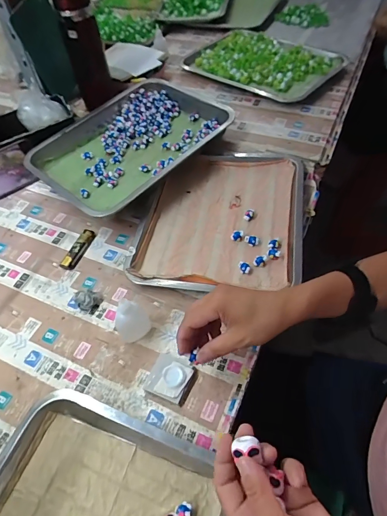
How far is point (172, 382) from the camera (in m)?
0.440
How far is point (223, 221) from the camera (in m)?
0.580
